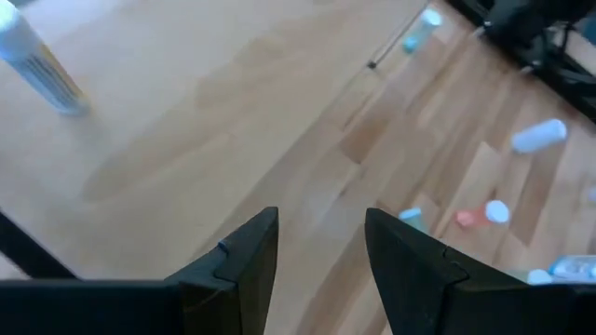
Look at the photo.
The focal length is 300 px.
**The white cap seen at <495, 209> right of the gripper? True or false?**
True

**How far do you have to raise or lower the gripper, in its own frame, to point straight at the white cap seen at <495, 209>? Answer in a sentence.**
The gripper should go 4.3 inches down.

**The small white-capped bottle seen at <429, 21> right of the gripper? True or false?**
True

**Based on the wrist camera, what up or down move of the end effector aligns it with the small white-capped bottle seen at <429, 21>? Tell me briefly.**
Roughly 4.3 inches up.

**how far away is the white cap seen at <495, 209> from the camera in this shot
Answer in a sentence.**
It's about 14.0 inches away.

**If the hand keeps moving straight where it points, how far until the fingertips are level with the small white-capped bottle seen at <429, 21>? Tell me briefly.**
Estimated 14.7 inches.

